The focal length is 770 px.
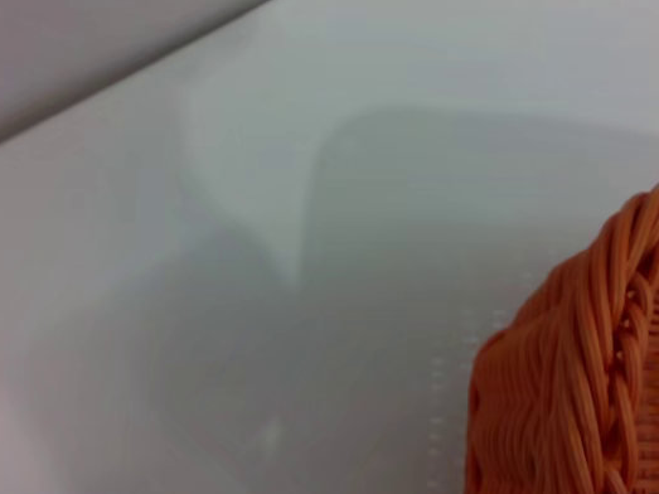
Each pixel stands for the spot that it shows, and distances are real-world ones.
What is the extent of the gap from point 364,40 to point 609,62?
105 mm

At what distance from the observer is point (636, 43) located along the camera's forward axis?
0.335 m

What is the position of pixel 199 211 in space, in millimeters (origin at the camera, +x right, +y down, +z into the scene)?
(-50, -14, 294)

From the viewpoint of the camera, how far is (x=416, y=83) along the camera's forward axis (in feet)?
1.047

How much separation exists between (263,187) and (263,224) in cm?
1.6

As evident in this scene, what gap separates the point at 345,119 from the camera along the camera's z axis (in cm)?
31.2

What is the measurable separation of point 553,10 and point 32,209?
230 millimetres

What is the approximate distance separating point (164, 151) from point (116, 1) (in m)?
0.064

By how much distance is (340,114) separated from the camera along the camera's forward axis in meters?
0.312

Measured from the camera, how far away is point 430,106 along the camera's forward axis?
1.038 feet

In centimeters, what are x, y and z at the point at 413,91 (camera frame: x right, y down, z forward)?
(3.5, -6.5, 31.8)

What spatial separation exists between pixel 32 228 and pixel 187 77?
3.29 inches

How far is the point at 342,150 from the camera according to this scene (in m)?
0.307

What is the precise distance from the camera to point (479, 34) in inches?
12.89

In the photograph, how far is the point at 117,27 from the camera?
0.877 ft

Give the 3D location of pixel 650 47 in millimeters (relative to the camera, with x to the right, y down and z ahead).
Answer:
(138, -86, 335)

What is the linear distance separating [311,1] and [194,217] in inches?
4.03

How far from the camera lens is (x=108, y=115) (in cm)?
29.5
